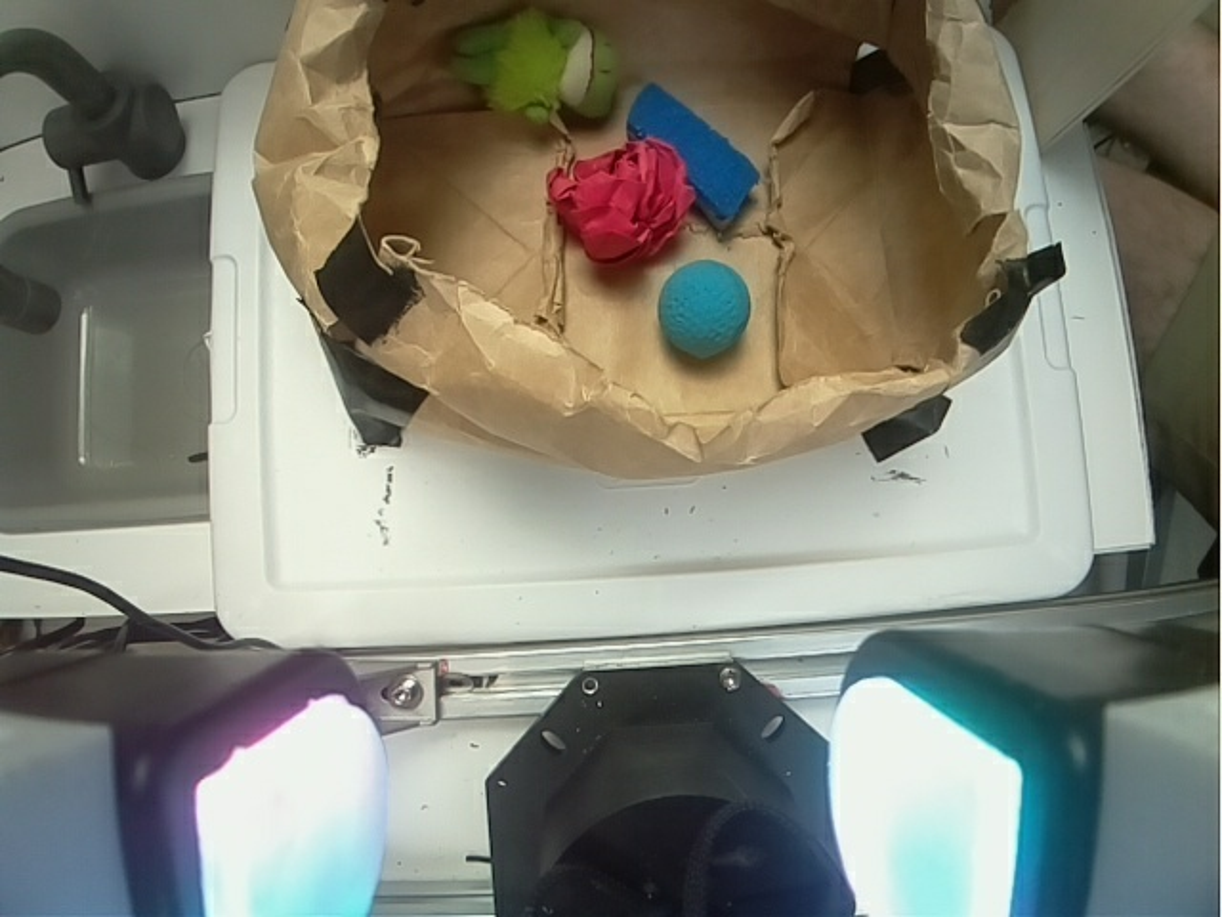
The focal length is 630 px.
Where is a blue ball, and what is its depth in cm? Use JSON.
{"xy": [705, 310], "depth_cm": 26.8}
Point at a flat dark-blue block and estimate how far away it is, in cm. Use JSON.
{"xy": [692, 149], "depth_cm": 28.2}
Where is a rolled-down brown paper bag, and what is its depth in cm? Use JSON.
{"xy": [571, 411], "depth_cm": 17.4}
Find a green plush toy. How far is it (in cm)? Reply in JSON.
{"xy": [541, 63], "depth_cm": 27.1}
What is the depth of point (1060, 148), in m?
0.304
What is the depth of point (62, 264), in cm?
36.6
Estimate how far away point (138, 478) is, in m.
0.377
